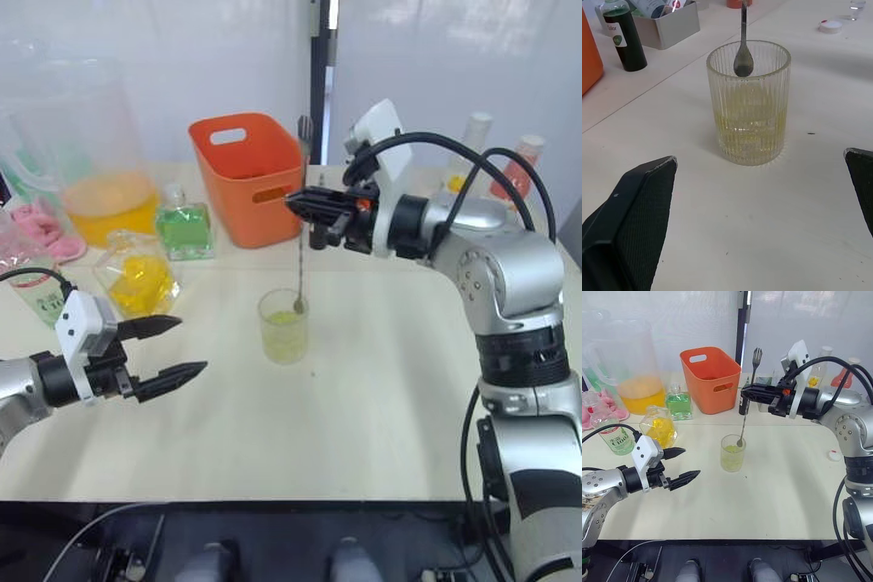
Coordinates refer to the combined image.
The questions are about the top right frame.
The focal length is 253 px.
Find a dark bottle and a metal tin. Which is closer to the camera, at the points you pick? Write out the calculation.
Dark bottle: at (625, 32), depth ≈ 35.9 cm
Metal tin: at (664, 22), depth ≈ 43.2 cm
Comparison: 35.9 < 43.2
Answer: dark bottle
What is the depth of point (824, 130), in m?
0.269
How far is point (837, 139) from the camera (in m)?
0.257
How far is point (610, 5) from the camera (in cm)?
34.3
